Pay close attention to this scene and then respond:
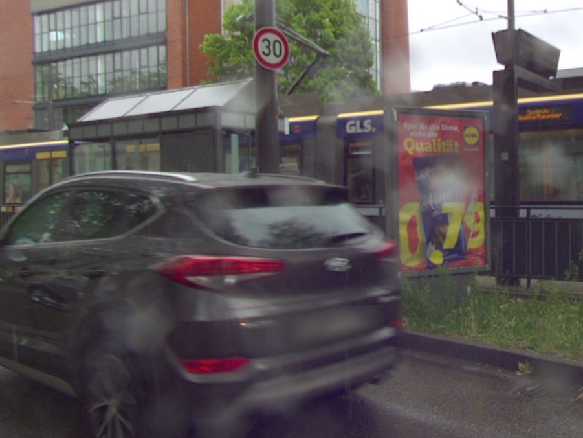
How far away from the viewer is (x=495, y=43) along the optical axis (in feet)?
25.7

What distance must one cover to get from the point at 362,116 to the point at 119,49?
33.3 meters

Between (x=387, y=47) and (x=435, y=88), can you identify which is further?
(x=435, y=88)

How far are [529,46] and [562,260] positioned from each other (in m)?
2.73

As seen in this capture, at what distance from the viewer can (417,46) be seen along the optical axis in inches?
274

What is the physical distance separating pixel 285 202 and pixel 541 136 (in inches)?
311

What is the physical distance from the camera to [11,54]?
4855 centimetres

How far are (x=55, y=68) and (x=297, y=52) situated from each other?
4362 centimetres

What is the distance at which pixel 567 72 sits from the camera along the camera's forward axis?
32.3 feet

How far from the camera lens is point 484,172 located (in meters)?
7.32

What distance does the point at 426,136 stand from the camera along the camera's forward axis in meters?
7.10

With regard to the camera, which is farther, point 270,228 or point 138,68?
point 138,68

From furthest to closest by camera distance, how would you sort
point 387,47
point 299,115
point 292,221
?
point 299,115 → point 387,47 → point 292,221

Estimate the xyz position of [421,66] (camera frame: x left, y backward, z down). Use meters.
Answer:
(-1.44, -6.98, -1.65)

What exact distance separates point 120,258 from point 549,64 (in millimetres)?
6759

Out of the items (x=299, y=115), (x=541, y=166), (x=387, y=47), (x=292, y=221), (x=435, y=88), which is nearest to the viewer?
(x=292, y=221)

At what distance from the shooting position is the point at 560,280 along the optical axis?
6.25 m

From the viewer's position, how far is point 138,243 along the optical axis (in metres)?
3.71

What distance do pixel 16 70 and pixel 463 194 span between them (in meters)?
46.9

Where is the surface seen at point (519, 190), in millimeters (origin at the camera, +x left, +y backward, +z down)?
(-2804, -7614, -340)

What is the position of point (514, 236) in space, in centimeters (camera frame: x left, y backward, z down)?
(-264, -740, 22)

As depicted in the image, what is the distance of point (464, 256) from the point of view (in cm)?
735

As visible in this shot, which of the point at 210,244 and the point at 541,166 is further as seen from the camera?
the point at 541,166
